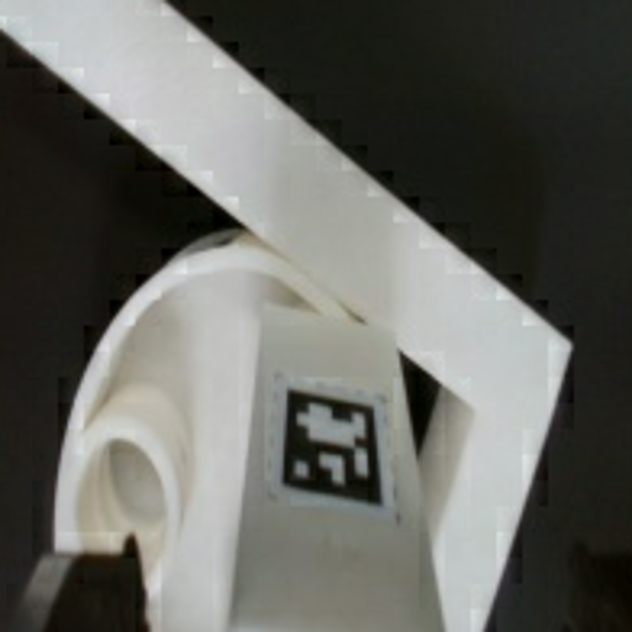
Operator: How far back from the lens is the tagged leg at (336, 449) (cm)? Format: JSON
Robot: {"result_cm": 10.8}
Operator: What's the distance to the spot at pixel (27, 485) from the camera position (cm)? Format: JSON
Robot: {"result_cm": 17.5}
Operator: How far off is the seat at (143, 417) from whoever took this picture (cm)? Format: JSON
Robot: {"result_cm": 14.6}
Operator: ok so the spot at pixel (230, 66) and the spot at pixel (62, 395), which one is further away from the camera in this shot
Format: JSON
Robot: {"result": "spot at pixel (62, 395)"}
